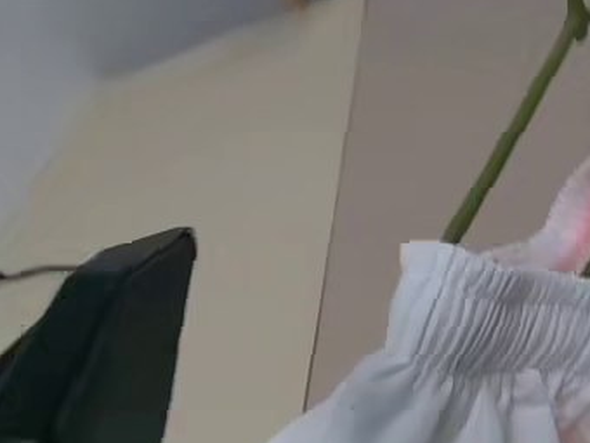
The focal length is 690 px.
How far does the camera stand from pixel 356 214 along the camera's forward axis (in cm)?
46.3

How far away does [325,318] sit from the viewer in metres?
0.407

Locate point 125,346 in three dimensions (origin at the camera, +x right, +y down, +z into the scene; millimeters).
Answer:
(-18, 14, 76)

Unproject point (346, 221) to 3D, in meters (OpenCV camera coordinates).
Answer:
(0.035, 0.000, 0.462)

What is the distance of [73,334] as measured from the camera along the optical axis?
0.071 meters

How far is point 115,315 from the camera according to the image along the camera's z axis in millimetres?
74

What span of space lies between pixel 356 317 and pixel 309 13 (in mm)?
468

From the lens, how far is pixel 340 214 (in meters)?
0.472

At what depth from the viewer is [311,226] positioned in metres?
0.477

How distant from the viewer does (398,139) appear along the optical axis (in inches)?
19.74

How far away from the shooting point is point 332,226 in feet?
1.532

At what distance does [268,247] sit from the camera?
48.3cm

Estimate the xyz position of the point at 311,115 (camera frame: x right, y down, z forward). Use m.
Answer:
(0.015, -0.091, 0.589)
